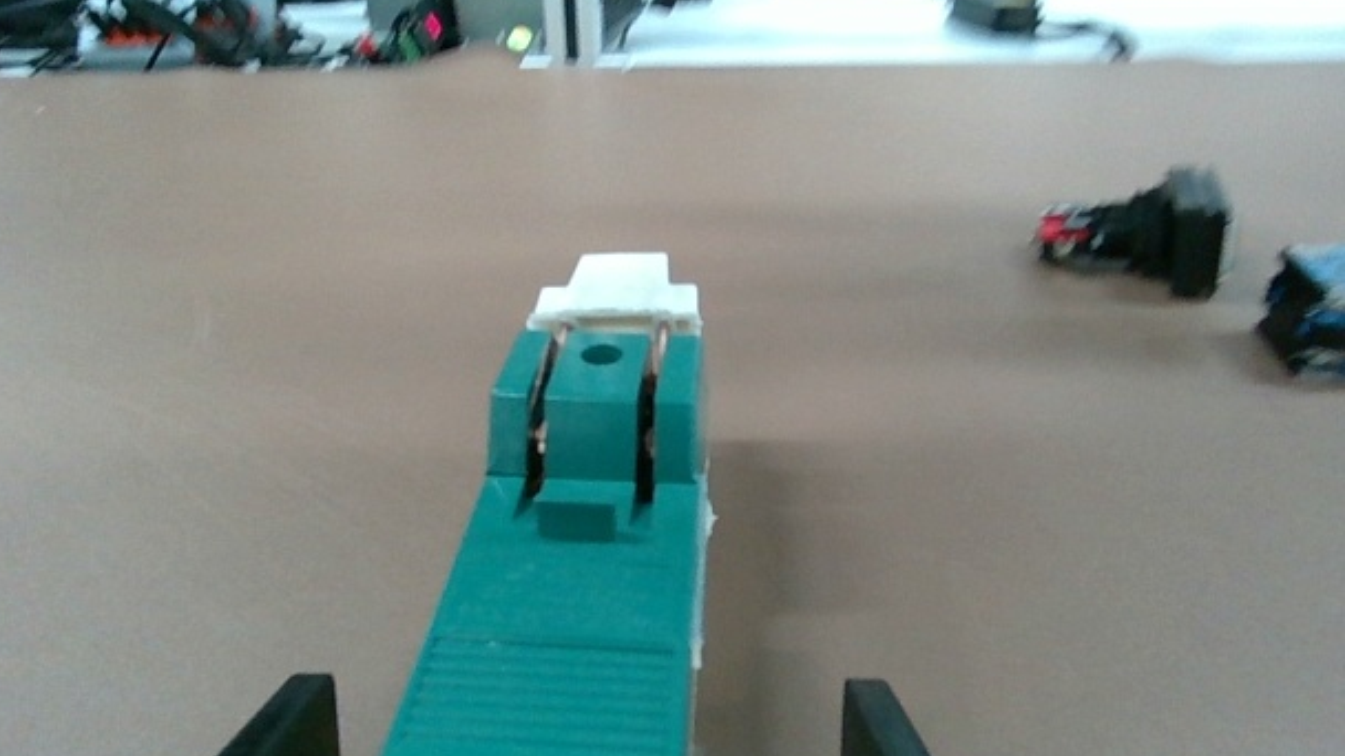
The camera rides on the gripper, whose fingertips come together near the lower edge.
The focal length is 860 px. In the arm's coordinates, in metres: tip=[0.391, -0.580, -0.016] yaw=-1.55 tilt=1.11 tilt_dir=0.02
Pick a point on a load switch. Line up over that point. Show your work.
Load switch: pixel (580, 639)
Spot straight below the gripper: (590, 726)
Error right in the picture ≈ 0.001 m
Error up in the picture ≈ -0.013 m, ignoring height (the point only appears above the landing spot because of the viewpoint)
Picture right, in the arm's axes = (cos(yaw), sin(yaw)) = (cos(-1.55), sin(-1.55)) = (0.021, -1.000)
Picture up, in the arm's axes = (-sin(yaw), cos(yaw)) = (1.000, 0.021)
Move = error right · picture right + error up · picture up = 0.001 · (0.021, -1.000) + (-0.013) · (1.000, 0.021) = (-0.013, -0.001) m
New position = tip + move = (0.391, -0.580) + (-0.013, -0.001) = (0.378, -0.581) m
Length of the move = √((-0.013)² + (-0.001)²) = 0.013 m
Lined up before moving (within 0.02 m)? 0.013 < 0.02, so yes
